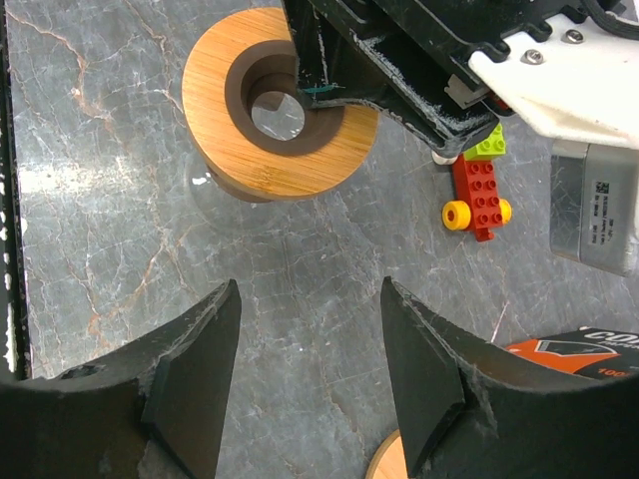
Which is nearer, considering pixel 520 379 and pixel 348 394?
pixel 520 379

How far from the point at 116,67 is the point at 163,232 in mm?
138

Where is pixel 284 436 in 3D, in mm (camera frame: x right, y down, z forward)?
(-28, 157, 341)

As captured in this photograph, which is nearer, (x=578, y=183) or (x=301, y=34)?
(x=578, y=183)

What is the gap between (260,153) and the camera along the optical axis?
210mm

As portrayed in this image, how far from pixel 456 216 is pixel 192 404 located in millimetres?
346

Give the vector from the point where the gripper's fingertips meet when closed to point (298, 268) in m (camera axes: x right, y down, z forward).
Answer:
(-0.015, 0.008, 0.215)

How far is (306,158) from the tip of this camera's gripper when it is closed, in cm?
8.8

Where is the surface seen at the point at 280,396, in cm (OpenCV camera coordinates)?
(-3.1, 12.6, 34.4)

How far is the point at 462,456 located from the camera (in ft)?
0.232

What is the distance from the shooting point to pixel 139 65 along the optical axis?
0.347 meters

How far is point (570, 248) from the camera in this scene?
5.26 inches

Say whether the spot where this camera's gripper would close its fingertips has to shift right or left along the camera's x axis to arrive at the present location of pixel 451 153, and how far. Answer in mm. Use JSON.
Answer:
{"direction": "right", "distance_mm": 46}

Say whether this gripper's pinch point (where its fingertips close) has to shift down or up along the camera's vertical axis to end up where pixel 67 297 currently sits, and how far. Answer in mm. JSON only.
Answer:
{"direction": "down", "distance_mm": 25}

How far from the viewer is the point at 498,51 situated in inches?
4.68

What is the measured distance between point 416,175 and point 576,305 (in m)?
0.225

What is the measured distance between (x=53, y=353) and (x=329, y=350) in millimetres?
206

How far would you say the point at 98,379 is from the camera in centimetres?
6.6

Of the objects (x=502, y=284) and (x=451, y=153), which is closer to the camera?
(x=451, y=153)

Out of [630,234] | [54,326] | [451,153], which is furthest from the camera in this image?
[54,326]

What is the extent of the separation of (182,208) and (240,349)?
121 mm

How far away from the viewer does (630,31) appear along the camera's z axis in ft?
0.413

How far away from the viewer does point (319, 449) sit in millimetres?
348

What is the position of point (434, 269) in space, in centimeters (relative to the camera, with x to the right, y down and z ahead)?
(10.8, 2.9, 40.7)

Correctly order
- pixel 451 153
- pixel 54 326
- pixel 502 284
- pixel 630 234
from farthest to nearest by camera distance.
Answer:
pixel 502 284, pixel 54 326, pixel 451 153, pixel 630 234

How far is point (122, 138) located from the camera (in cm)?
33.5

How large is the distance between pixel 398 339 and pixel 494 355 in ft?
0.123
